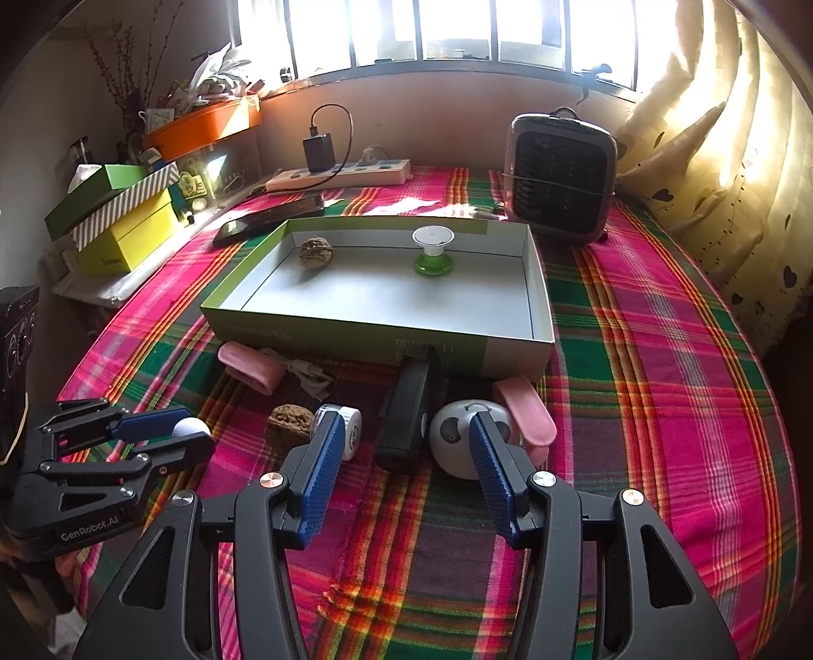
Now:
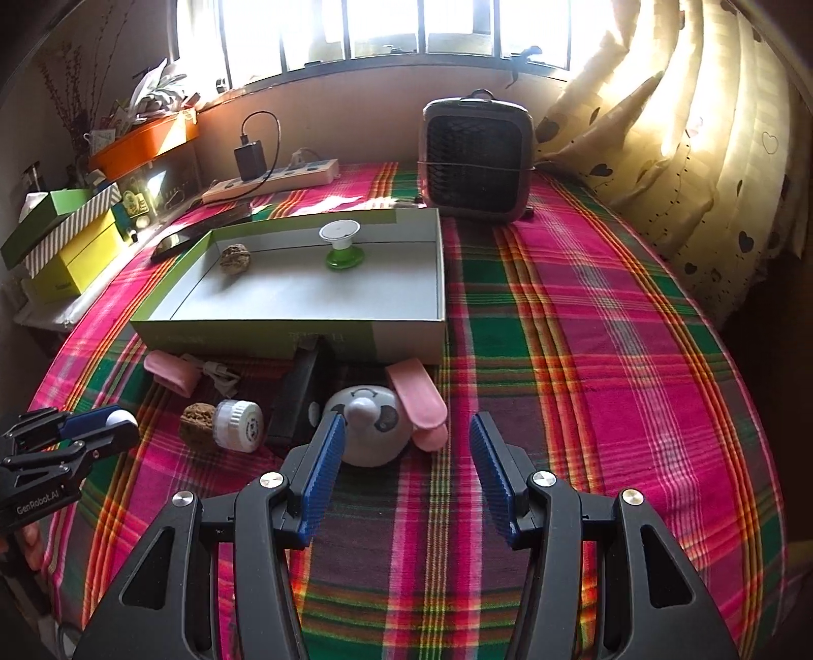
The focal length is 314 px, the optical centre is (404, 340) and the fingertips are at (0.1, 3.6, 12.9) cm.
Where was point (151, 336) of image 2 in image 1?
[227, 326]
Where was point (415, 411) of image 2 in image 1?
[527, 428]
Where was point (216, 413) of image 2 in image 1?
[314, 418]
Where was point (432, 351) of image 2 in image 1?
[535, 369]
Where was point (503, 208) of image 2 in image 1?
[583, 230]
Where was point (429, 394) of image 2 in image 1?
[539, 412]
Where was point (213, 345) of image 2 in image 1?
[300, 343]
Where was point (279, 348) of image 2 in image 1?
[374, 352]
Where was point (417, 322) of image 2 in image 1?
[531, 341]
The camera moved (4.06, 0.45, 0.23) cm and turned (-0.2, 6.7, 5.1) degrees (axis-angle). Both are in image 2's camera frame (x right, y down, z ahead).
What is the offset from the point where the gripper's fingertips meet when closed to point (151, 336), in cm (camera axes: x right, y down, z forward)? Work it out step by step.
In image 1: (227, 326)
Lens distortion: too large to triangulate
Depth ~ 18.3 cm
Right of the camera ~ -19.5 cm
Down from the camera ~ -0.3 cm
Offset = (right, down, depth) - fingertips = (-19.5, -0.3, 18.3) - (0.1, 3.6, 12.9) = (-19.6, -3.9, 5.4) cm
Would closing now pinch that exact spot? no
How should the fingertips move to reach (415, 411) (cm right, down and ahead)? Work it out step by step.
In image 1: (527, 428)
Lens distortion: too large to triangulate
Depth ~ 13.8 cm
Right of the camera = (x - centre x) * depth / focal length = (415 - 404) * 13.8 / 314 = 0.5 cm
Down from the camera = (y - centre y) * depth / focal length = (411 - 340) * 13.8 / 314 = 3.1 cm
Offset = (right, down, depth) - fingertips = (0.5, 3.1, 13.8) - (0.1, 3.6, 12.9) = (0.4, -0.5, 0.9) cm
Would closing now pinch that exact spot? maybe
